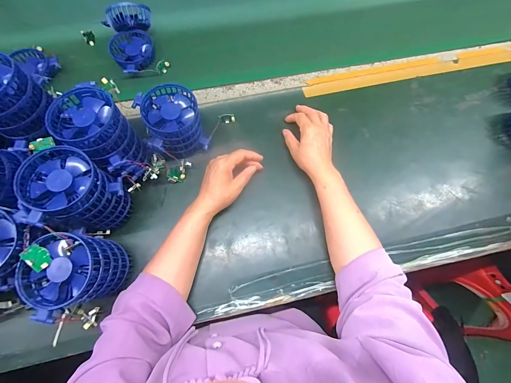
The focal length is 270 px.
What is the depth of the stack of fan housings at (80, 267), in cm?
39.1
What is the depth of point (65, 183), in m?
0.369
